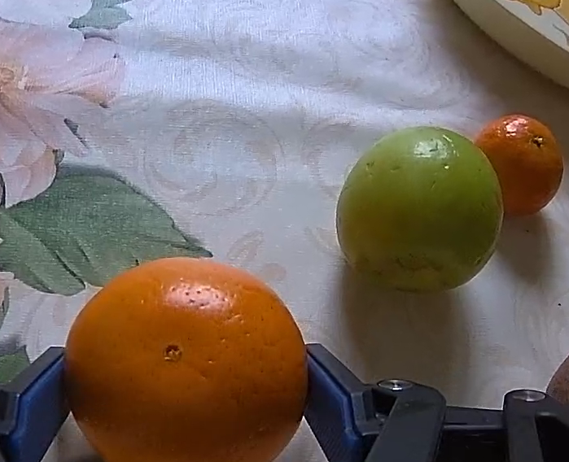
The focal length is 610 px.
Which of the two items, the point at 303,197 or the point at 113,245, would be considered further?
the point at 303,197

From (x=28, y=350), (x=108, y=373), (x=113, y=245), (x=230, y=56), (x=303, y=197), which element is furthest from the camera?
(x=230, y=56)

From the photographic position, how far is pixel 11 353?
15.9cm

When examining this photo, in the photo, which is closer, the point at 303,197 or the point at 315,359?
the point at 315,359

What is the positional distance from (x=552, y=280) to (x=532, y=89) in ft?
0.339

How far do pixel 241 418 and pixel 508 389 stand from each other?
10.9 centimetres

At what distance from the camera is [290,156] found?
0.216 metres

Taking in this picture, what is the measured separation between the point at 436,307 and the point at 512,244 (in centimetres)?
4.6

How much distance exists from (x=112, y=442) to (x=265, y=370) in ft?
0.118

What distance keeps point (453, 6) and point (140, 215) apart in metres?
0.202

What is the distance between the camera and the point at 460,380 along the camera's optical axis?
0.185m

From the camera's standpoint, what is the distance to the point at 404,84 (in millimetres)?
249

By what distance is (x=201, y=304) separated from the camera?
0.402 feet

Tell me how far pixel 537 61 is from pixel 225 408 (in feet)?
0.724

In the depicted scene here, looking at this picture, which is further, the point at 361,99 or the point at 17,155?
the point at 361,99

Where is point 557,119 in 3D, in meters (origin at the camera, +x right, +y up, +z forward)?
(0.130, 0.051, 0.262)

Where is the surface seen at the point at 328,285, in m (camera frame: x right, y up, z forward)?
(0.014, -0.017, 0.193)

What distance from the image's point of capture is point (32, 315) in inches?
6.54

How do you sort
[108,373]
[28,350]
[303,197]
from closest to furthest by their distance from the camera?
[108,373] → [28,350] → [303,197]

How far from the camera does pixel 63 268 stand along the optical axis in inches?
6.95

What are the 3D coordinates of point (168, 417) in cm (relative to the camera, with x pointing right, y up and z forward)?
(-2.2, -3.7, 11.4)

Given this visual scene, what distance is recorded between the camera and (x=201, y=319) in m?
0.121

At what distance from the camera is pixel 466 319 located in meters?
0.197
